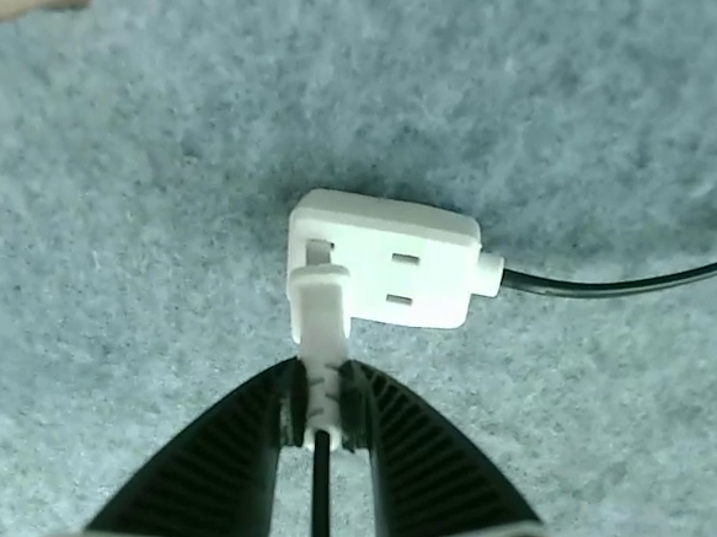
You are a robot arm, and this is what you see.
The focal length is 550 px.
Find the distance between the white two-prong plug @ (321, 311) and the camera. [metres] 0.127
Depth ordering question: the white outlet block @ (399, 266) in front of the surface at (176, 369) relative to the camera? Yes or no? yes
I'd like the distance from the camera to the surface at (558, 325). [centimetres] 17.0
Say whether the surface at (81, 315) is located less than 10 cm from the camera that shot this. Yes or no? no
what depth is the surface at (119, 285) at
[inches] 7.1
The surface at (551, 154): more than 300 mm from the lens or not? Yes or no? no
